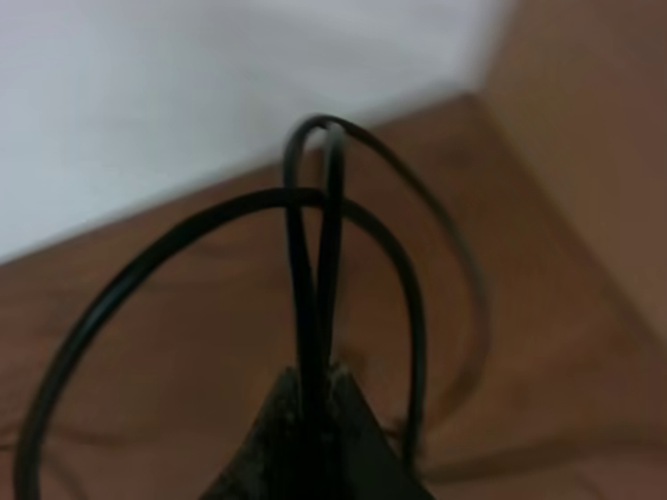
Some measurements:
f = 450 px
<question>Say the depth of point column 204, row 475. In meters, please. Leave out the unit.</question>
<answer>0.399</answer>
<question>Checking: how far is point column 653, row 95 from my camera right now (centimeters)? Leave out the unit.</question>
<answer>38.0</answer>
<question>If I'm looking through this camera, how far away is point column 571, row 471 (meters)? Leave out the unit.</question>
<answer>0.417</answer>
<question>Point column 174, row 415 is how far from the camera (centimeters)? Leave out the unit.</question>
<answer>41.8</answer>
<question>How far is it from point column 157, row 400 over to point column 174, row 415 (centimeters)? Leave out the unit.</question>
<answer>2.2</answer>
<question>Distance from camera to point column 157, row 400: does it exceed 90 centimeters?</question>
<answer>Nope.</answer>
